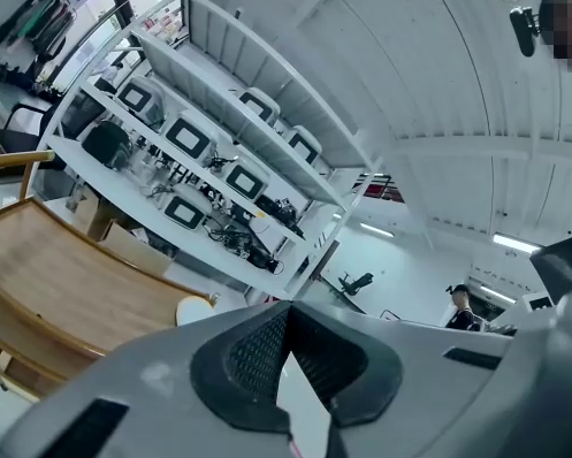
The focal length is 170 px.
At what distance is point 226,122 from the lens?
1.240 meters

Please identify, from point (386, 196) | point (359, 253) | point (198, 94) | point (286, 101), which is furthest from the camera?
point (359, 253)

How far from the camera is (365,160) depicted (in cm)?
127.7

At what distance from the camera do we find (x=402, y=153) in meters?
1.954

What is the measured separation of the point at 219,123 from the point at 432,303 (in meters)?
5.110

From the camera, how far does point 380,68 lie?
4.131 ft

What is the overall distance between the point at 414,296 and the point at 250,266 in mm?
4248

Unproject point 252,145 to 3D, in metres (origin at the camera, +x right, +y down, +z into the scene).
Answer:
(-0.286, -0.708, 1.373)

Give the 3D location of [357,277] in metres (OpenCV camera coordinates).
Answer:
(2.082, 1.453, 4.845)

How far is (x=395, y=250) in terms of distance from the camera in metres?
4.471

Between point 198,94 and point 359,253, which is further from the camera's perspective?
point 359,253

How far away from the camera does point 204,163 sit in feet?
3.250

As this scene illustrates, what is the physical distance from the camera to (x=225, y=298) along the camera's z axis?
1.509m

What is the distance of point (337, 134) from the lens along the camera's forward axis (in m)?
1.228

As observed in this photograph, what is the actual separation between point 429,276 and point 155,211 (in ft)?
17.007

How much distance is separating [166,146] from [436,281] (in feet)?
17.104

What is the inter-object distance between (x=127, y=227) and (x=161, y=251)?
0.919ft

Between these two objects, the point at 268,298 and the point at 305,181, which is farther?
the point at 268,298

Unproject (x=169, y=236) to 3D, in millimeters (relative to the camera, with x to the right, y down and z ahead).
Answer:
(-656, 49, 884)

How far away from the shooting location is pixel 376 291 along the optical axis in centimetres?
426.7

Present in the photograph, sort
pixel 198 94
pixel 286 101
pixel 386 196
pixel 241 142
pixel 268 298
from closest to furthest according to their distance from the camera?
pixel 198 94 → pixel 286 101 → pixel 241 142 → pixel 268 298 → pixel 386 196

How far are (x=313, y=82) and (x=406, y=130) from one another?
1.330 metres

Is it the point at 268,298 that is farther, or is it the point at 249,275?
the point at 268,298
